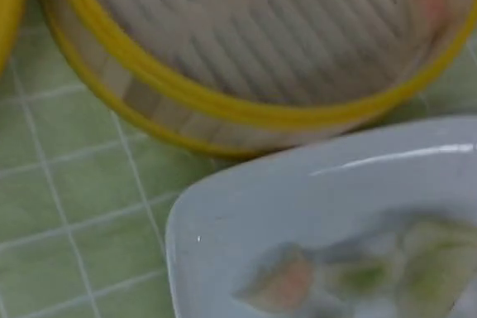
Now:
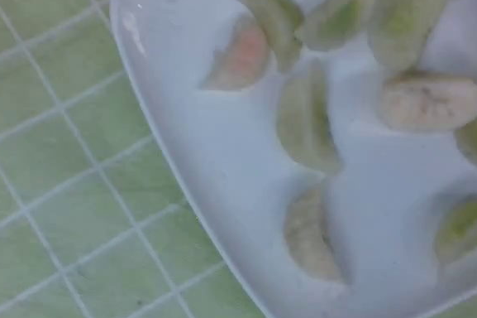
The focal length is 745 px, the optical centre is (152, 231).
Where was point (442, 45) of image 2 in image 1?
[456, 312]
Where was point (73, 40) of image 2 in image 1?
[115, 231]
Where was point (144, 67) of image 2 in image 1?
[185, 279]
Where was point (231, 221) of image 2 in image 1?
out of view
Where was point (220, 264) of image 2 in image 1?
out of view
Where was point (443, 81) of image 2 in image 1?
out of view
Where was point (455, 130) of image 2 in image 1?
out of view
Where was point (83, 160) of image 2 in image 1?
out of view
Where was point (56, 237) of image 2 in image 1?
out of view
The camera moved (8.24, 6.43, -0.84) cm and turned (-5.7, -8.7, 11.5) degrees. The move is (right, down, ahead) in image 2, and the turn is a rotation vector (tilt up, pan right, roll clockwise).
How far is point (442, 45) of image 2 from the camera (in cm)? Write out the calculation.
Match in image 1: (456, 312)
Lens distortion: small
Without the rotation = (456, 312) rotated by (5.7, 8.7, -11.5) degrees = (600, 163)
Shift in x = 600 − 442 = 158 px
Pixels from centre = 600 − 152 = 448 px
Depth = (focal length × move right − pixels from centre × move ahead) ÷ shift = (745 × 8.24 − 448 × (-0.84)) ÷ 158 = (6138.8 − (-376.32)) ÷ 158 = 6515.12 ÷ 158 = 41.2 cm
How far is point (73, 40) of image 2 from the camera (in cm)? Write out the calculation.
Match in image 1: (115, 231)
Lens distortion: small
Without the rotation = (115, 231) rotated by (5.7, 8.7, -11.5) degrees = (221, 153)
Shift in x = 221 − 73 = 148 px
Pixels from centre = 221 − 152 = 69 px
Depth = (focal length × move right − pixels from centre × move ahead) ÷ shift = (745 × 8.24 − 69 × (-0.84)) ÷ 148 = (6138.8 − (-57.96)) ÷ 148 = 6196.76 ÷ 148 = 41.9 cm
